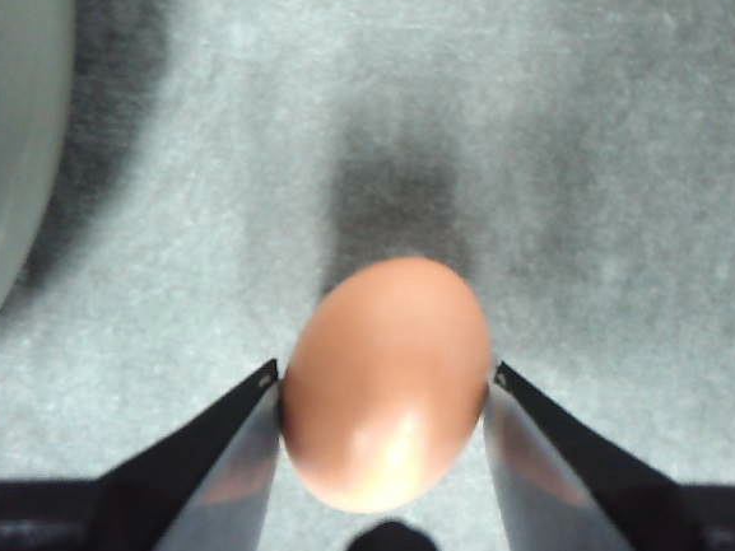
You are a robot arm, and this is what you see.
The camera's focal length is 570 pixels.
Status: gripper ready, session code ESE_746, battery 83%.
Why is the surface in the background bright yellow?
The surface isn't yellow; it is a mottled grey.
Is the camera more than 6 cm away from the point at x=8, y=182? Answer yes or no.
Yes.
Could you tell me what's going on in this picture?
A two-fingered gripper has its fingers on either side of a brown egg, above a mottled grey surface. Part of a pale, rounded object shows at the left edge, with a dark shadow beside it.
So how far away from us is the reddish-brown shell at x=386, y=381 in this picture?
11 cm.
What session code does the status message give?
The session code is ESE_746.
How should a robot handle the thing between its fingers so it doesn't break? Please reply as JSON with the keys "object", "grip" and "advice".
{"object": "egg", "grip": "gentle", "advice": "Hold it with light, even pressure from both sides, move slowly and set it down softly."}
